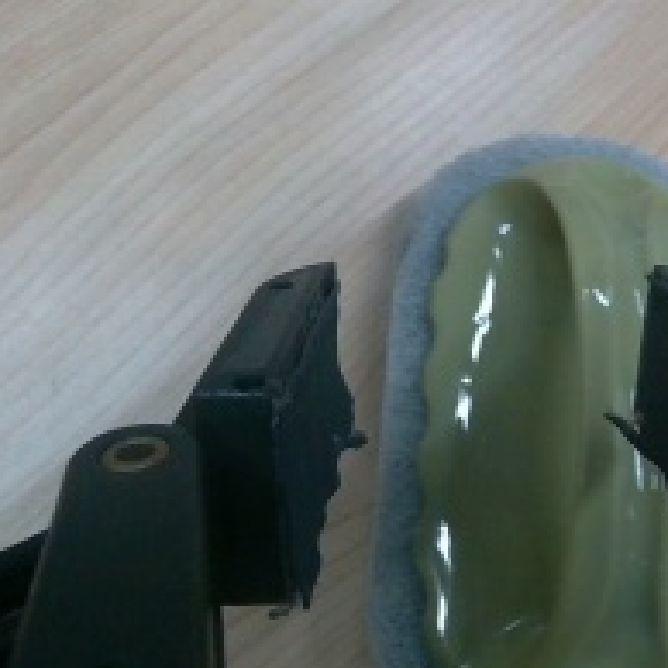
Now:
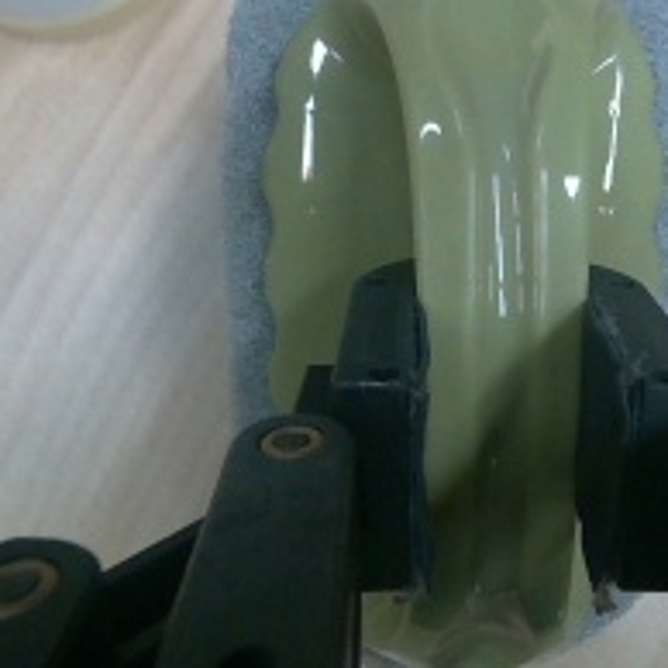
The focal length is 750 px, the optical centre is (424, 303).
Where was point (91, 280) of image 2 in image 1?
[147, 110]
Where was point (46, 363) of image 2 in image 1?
[82, 162]
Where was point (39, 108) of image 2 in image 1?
out of view
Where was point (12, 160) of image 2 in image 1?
[118, 10]
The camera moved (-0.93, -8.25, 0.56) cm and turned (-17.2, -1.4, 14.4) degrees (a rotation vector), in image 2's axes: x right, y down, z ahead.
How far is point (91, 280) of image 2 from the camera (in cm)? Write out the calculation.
Same point in image 1: (147, 110)
Lens distortion: small
With the camera's turn undone = (147, 110) rotated by (17.2, 1.4, -14.4) degrees = (63, -66)
Shift in y = -66 - 280 = -346 px
Pixels from centre = -66 - 303 = -369 px
Depth = (focal length * move down - pixels from centre * move ahead) / shift = (750 * (-8.25) - (-369) * 0.56) / (-346) = (-6187.5 - (-206.64)) / (-346) = -5980.86 / (-346) = 17.3 cm
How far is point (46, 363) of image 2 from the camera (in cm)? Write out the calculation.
Same point in image 1: (82, 162)
Lens distortion: small
With the camera's turn undone = (82, 162) rotated by (17.2, 1.4, -14.4) degrees = (19, 13)
Shift in y = 13 - 363 = -350 px
Pixels from centre = 13 - 303 = -290 px
Depth = (focal length * move down - pixels from centre * move ahead) / shift = (750 * (-8.25) - (-290) * 0.56) / (-350) = (-6187.5 - (-162.4)) / (-350) = -6025.1 / (-350) = 17.2 cm
